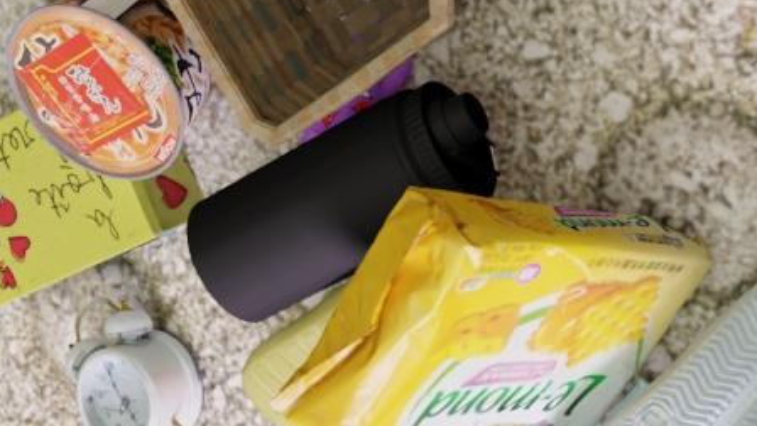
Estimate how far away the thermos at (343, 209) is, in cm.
93.6
